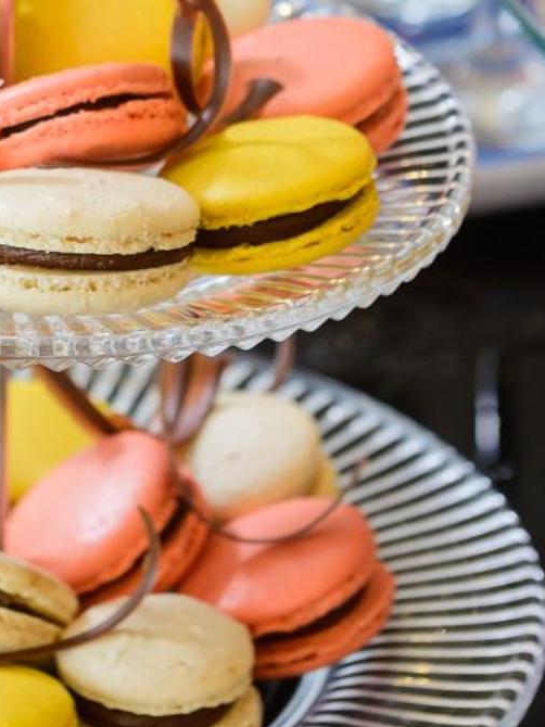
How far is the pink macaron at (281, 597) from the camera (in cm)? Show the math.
Edges: (188, 596), (364, 518)
Real size ≈ 3.7 cm
Apparent size = sqrt((364 - 188)^2 + (596 - 518)^2) = 193 px
Focal length ≈ 5020 px
Depth = focal length * real size / apparent size = 5020 * 3.7 / 193 = 96.2 cm
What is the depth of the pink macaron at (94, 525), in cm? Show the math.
Edges: (163, 440), (42, 569)
Real size ≈ 3.4 cm
Apparent size = sqrt((163 - 42)^2 + (569 - 440)^2) = 177 px
Depth = focal length * real size / apparent size = 5020 * 3.4 / 177 = 96.4 cm
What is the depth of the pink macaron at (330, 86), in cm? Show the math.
Edges: (232, 85), (403, 85)
Real size ≈ 3.2 cm
Apparent size = 403 - 232 = 171 px
Depth = focal length * real size / apparent size = 5020 * 3.2 / 171 = 93.9 cm
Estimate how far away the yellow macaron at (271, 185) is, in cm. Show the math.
Edges: (165, 171), (375, 170)
Real size ≈ 3.8 cm
Apparent size = sqrt((375 - 165)^2 + (171 - 170)^2) = 210 px
Depth = focal length * real size / apparent size = 5020 * 3.8 / 210 = 90.8 cm
